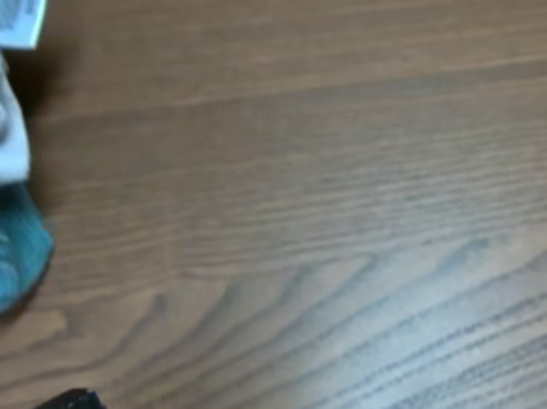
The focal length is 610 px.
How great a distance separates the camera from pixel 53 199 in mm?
292

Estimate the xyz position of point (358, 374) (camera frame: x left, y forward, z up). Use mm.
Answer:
(-36, 258, -73)

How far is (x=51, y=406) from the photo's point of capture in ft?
0.303

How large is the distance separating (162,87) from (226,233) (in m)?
0.081

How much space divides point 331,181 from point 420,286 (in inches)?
2.54

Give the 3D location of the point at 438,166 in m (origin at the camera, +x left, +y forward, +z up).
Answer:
(-0.081, 0.291, 0.019)

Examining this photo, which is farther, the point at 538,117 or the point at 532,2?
the point at 532,2

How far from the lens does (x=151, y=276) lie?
10.95 inches

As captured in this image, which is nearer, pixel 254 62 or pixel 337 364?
pixel 337 364

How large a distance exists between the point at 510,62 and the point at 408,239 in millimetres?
117

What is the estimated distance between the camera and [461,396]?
0.253m

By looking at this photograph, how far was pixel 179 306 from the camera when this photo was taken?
0.895 ft

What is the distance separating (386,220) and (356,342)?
58 millimetres

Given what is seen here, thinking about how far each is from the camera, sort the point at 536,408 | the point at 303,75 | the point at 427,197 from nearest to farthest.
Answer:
the point at 536,408 < the point at 427,197 < the point at 303,75

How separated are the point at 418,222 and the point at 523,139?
73mm

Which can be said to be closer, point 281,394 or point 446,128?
point 281,394

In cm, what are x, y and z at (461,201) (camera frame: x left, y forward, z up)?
(-9.0, 28.4, 0.1)

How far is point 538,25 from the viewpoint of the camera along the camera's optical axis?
0.318 m

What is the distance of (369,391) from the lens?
0.839 ft

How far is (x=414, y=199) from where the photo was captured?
0.935 feet

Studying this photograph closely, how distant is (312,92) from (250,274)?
96mm

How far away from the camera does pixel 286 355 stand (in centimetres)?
26.3

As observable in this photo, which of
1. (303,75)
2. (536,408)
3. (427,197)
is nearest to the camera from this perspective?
(536,408)
